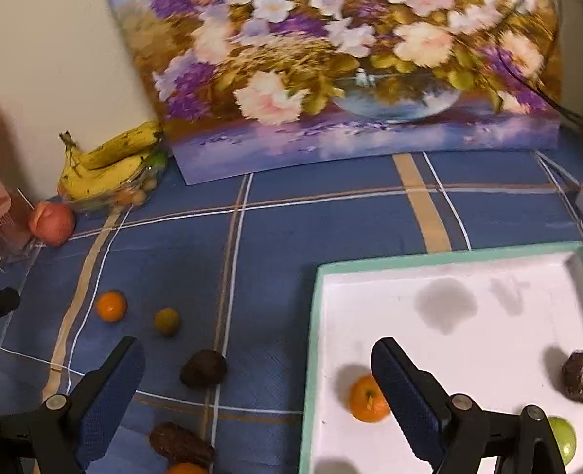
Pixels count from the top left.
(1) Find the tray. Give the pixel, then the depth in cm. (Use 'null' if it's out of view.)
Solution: (354,320), 24 centimetres
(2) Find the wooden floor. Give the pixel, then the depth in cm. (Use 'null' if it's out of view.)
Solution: null
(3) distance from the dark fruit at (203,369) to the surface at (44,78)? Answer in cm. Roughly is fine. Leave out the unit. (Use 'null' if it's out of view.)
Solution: 54
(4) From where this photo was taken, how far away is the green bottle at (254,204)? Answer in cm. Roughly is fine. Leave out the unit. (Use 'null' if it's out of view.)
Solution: null
